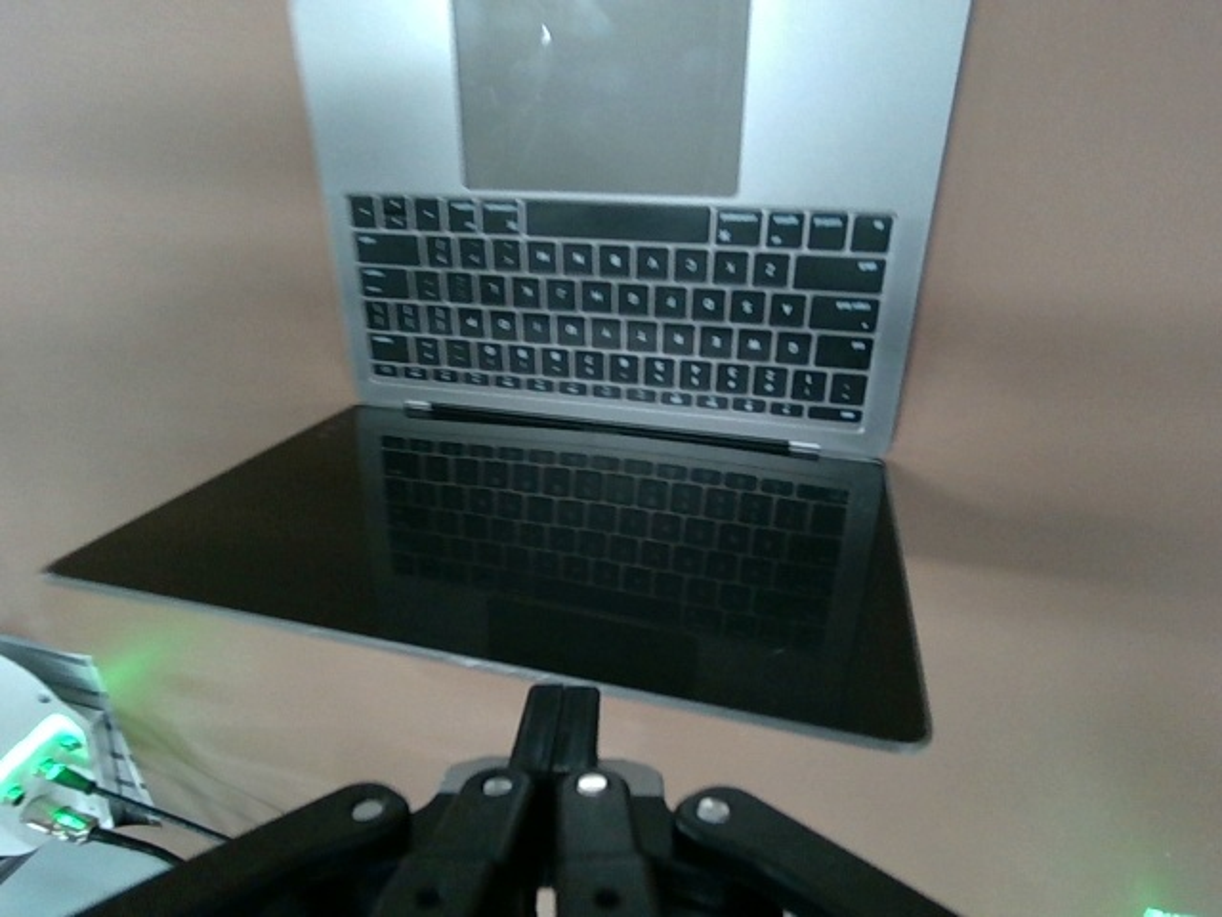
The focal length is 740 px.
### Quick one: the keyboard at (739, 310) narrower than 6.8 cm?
No.

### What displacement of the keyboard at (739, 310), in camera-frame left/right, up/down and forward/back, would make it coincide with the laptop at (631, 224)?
Left: 5 cm, up: 4 cm, back: 0 cm.

